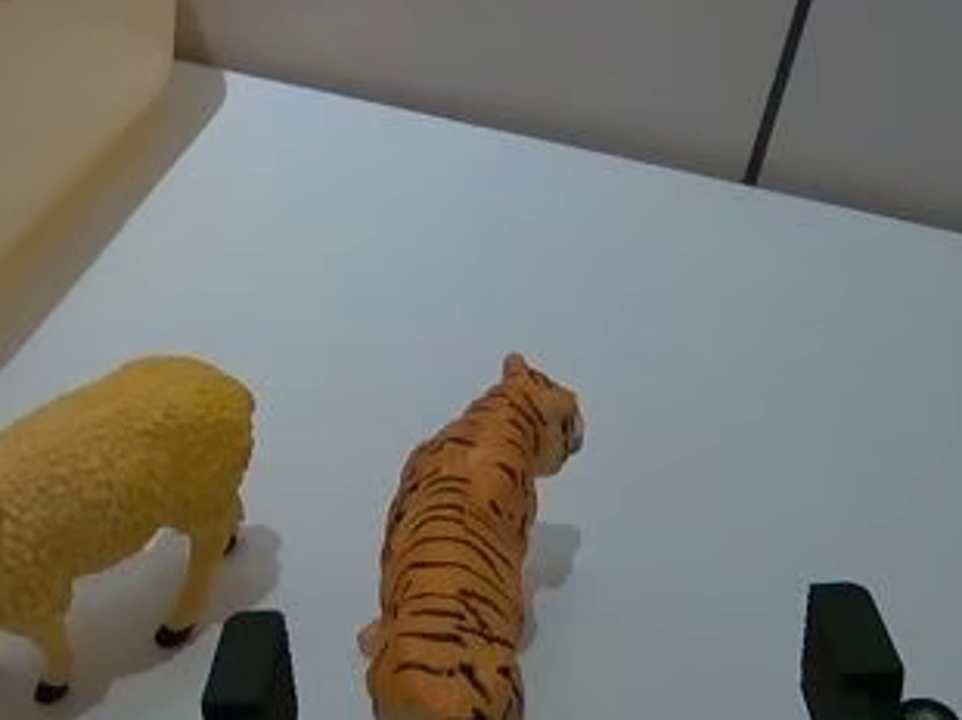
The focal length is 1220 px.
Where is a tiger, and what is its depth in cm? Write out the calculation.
Location: (463, 622)
Edges: (379, 614), (521, 644)
Span in pixels = √((521 - 379)² + (644 - 614)²) = 145 px
Real span ≈ 2.3 cm
Distance from the camera = focal length × real span / span in pixels = 1220 × 2.3 / 145 = 19.4 cm
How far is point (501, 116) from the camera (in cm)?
43.5
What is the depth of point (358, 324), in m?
0.33
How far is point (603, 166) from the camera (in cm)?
41.8
